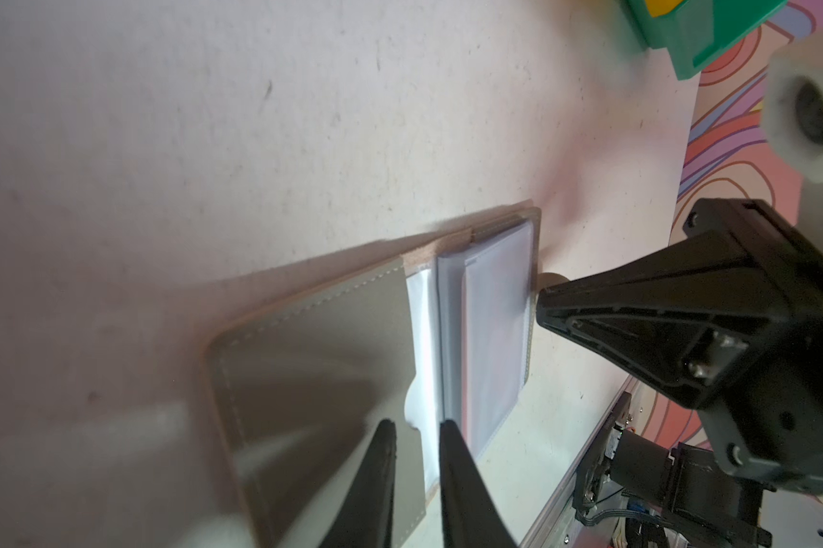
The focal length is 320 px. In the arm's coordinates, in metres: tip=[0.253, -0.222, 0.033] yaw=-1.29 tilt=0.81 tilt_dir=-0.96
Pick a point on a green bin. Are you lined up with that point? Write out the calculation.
Green bin: pixel (732, 2)
Where the gripper would land if it went straight down: (376, 415)
Gap right in the picture ≈ 0.312 m
Gap up in the picture ≈ 0.194 m
Picture right, in the arm's axes = (cos(yaw), sin(yaw)) = (cos(-1.29), sin(-1.29)) = (0.277, -0.961)
Picture up, in the arm's axes = (-sin(yaw), cos(yaw)) = (0.961, 0.277)
Move = gap right · picture right + gap up · picture up = 0.312 · (0.277, -0.961) + 0.194 · (0.961, 0.277) = (0.273, -0.246) m
Target = tip + move = (0.253, -0.222) + (0.273, -0.246) = (0.526, -0.468) m
Distance to move = √(0.273² + (-0.246)²) = 0.367 m
Lined up (within 0.02 m)? 0.367 ≥ 0.02, so no
